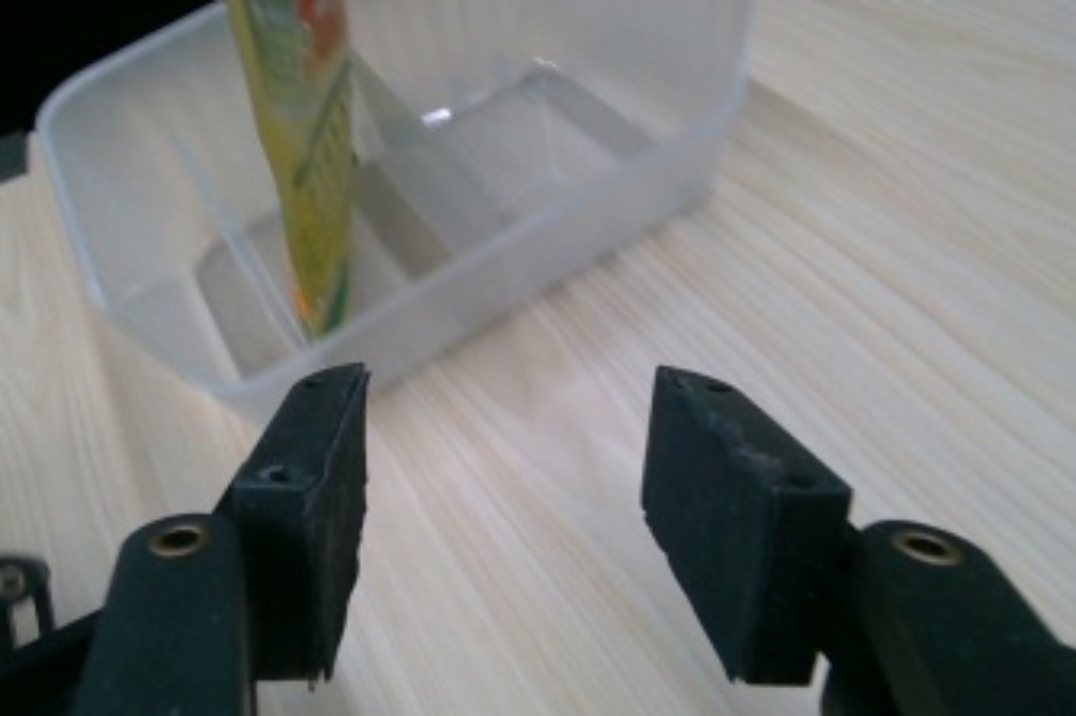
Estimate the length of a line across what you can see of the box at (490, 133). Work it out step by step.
True span ≈ 23.4 cm
Opposite edges: (80, 263), (742, 54)
Span in pixels = √((742 - 80)² + (263 - 54)²) = 694 px
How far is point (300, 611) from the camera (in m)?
0.074
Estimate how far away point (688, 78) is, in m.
0.281
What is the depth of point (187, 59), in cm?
27.7
